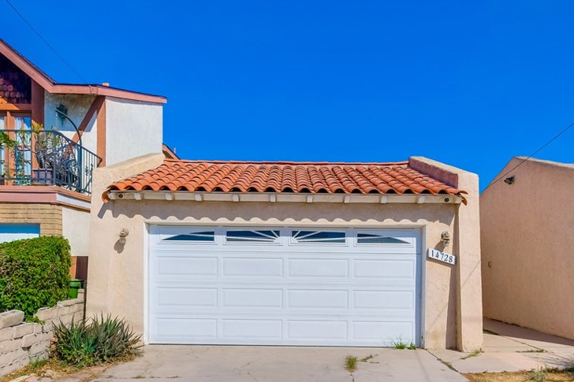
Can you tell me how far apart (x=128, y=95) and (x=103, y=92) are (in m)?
0.77

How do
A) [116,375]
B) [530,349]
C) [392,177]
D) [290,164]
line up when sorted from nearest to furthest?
[116,375] < [530,349] < [392,177] < [290,164]

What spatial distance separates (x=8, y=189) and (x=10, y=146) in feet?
3.60

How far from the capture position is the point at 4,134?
9314 millimetres

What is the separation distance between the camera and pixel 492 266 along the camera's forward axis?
1210 cm

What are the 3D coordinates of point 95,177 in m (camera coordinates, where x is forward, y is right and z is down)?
(8.36, -3.45, -0.22)

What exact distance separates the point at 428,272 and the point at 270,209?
315 cm

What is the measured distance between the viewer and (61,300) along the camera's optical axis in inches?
299

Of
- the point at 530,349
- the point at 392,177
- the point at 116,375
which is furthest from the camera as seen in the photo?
the point at 392,177

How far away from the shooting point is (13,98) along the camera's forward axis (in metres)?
11.8

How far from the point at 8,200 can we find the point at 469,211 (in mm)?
8603

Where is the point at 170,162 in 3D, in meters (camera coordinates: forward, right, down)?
(10.69, -2.70, -0.64)

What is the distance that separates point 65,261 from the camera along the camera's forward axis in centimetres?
781

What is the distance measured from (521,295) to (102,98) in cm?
1166

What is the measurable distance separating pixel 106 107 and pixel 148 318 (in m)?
6.06

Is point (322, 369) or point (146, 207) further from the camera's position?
point (146, 207)

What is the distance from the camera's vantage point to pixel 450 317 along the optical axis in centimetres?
785

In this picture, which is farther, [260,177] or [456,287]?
[260,177]

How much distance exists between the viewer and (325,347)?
7.99 metres

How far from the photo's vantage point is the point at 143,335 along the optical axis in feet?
27.0

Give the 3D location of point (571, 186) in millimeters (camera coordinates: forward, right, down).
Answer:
(8715, 5864, -103)

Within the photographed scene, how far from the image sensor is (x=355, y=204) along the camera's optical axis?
8083 mm

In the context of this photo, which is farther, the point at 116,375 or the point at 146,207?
the point at 146,207
